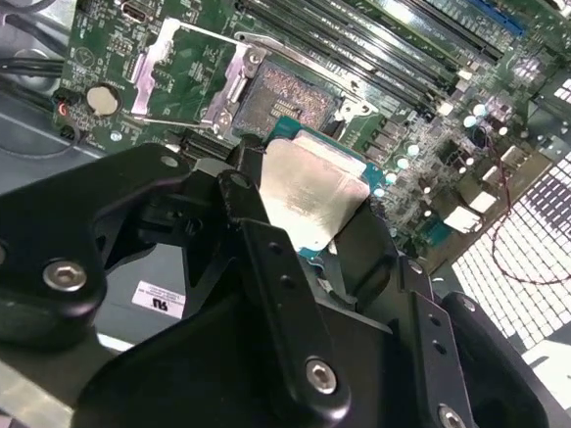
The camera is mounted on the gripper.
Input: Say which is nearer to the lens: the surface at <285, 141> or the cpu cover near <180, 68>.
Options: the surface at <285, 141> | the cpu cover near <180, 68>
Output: the surface at <285, 141>
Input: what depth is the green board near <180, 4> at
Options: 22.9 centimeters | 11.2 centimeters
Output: 22.9 centimeters
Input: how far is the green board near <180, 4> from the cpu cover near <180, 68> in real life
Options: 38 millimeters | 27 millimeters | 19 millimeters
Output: 38 millimeters
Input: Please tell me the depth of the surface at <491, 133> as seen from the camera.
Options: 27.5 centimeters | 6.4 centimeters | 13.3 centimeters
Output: 27.5 centimeters
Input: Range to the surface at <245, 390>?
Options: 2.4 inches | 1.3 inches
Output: 2.4 inches
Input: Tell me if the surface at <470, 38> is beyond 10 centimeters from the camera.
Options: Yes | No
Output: Yes
